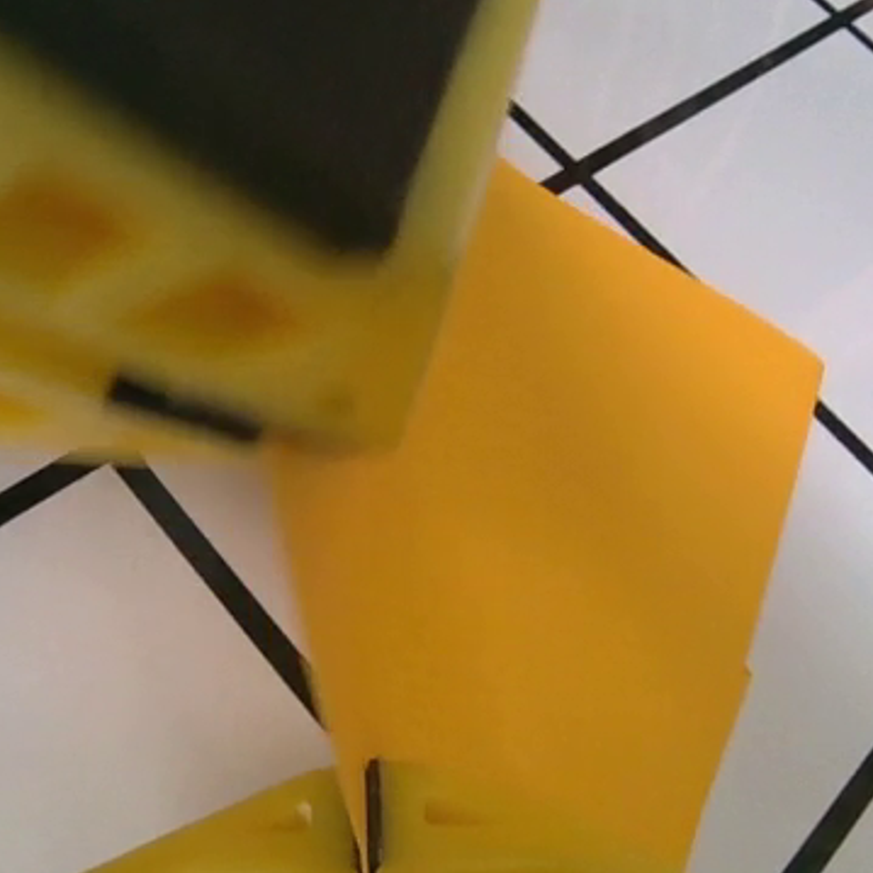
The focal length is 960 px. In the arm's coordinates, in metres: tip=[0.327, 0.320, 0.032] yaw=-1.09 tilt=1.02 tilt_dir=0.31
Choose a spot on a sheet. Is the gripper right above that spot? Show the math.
Sheet: at (570, 582)
Spot straight below the gripper: (323, 857)
Offset right in the image ≈ 0.033 m
Offset up in the image ≈ 0.036 m
Image right, in the arm's axes = (cos(yaw), sin(yaw)) = (cos(-1.09), sin(-1.09)) = (0.462, -0.887)
Image up, in the arm's axes = (-sin(yaw), cos(yaw)) = (0.887, 0.462)
Move = offset right · image right + offset up · image up = 0.033 · (0.462, -0.887) + 0.036 · (0.887, 0.462) = (0.047, -0.013) m
Target = tip + move = (0.327, 0.320) + (0.047, -0.013) = (0.374, 0.307) m
Distance to move = √(0.047² + (-0.013)²) = 0.049 m
Lined up (within 0.02 m)? 0.049 ≥ 0.02, so no
